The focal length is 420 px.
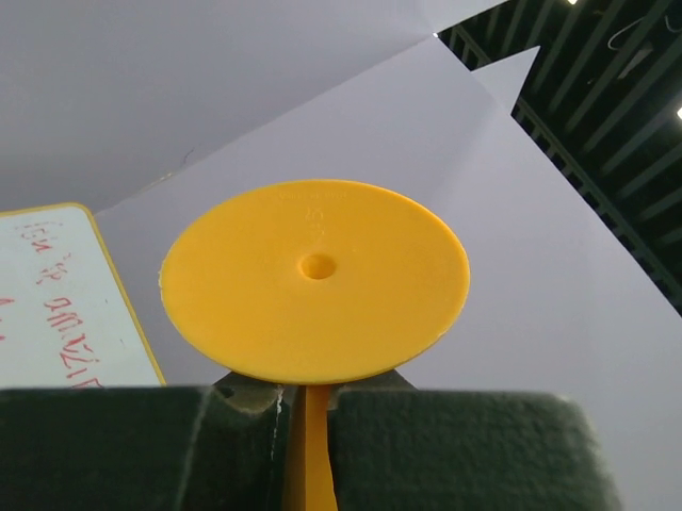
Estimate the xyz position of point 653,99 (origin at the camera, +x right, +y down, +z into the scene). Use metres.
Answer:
(1.468, -0.766, 1.960)

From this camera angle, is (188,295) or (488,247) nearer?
(188,295)

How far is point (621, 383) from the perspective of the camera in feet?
1.92

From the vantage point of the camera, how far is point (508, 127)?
719 mm

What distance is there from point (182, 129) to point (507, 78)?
33.58 inches

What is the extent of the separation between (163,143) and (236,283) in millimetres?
707

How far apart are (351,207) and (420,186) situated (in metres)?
0.61

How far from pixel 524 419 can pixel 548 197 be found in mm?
725

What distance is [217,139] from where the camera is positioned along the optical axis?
30.30 inches

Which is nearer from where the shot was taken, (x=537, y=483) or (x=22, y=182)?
(x=537, y=483)

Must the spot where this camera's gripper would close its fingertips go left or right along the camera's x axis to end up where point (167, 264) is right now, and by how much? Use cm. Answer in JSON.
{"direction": "left", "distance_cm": 3.7}

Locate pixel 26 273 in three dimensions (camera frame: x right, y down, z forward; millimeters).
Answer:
(-434, 17, 562)

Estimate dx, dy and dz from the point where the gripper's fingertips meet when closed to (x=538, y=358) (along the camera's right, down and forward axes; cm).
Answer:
(29.2, 12.5, 46.0)

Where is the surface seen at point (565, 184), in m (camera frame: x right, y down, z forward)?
(0.361, -0.124, 0.678)

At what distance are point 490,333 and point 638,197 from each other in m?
2.12

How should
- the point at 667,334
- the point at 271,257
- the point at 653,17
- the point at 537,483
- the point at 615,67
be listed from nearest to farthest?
the point at 537,483 → the point at 271,257 → the point at 667,334 → the point at 653,17 → the point at 615,67

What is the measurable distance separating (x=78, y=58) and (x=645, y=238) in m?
2.64

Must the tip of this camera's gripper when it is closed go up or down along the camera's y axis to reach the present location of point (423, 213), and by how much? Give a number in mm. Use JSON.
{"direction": "up", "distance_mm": 32}

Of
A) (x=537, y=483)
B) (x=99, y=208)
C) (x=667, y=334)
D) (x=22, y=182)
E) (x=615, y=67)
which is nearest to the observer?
(x=537, y=483)

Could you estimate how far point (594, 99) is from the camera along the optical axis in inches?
87.93

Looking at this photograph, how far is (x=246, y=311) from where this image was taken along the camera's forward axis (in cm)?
9.3

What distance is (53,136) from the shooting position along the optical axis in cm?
60.1

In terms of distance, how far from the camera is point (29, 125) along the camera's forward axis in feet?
1.86

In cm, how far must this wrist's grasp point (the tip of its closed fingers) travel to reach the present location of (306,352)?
6.3

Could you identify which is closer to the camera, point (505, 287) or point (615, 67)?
point (505, 287)

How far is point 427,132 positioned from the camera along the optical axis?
736 mm

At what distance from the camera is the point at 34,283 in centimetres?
56.2
